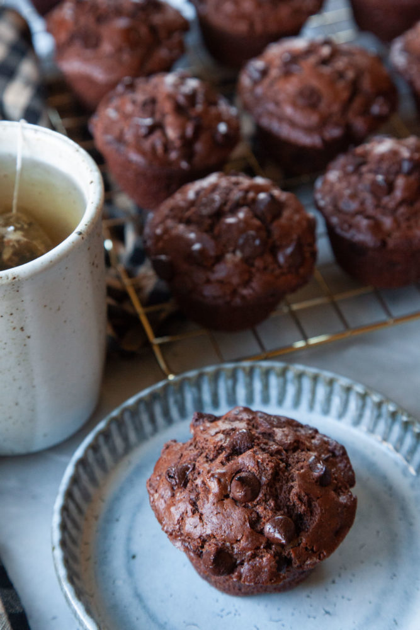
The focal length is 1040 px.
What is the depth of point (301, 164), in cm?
54.5
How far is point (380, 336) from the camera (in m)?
0.491
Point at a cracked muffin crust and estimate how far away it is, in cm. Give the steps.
Location: (253, 499)
Endpoints: (147, 484), (355, 511)
Size in pixels = √((355 - 147)² + (511 - 484)²) = 210 px
Real size ≈ 7.3 cm
Depth = focal length × real size / size in pixels = 1040 × 7.3 / 210 = 36.2 cm
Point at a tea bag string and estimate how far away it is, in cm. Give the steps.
Location: (18, 167)
Endpoints: (14, 213), (22, 118)
Size in pixels = √((22 - 14)² + (213 - 118)²) = 95 px
Real size ≈ 3.6 cm
Depth = focal length × real size / size in pixels = 1040 × 3.6 / 95 = 39.4 cm
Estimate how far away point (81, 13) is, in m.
0.557
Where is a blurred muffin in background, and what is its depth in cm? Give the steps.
Location: (231, 248)
Endpoints: (147, 251), (315, 247)
Size in pixels = √((315 - 147)² + (251 - 247)²) = 168 px
Real size ≈ 7.3 cm
Depth = focal length × real size / size in pixels = 1040 × 7.3 / 168 = 45.2 cm
